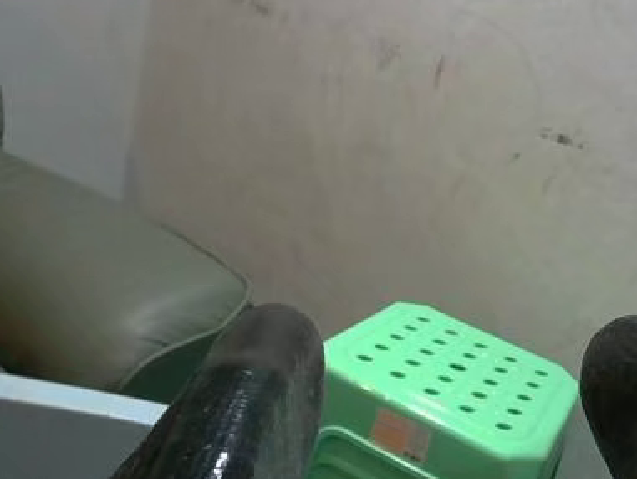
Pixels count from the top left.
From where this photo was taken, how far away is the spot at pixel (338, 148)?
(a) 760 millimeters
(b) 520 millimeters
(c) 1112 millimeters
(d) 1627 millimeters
c
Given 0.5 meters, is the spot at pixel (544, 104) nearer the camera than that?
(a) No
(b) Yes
a
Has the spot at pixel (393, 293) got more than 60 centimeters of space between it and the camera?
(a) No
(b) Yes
b
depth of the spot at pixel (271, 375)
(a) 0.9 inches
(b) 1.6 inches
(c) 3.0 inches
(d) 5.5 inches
c
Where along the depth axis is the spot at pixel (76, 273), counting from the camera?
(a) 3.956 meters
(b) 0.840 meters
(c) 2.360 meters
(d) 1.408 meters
b
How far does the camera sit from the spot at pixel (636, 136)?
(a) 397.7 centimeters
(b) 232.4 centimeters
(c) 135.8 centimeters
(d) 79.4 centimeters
d
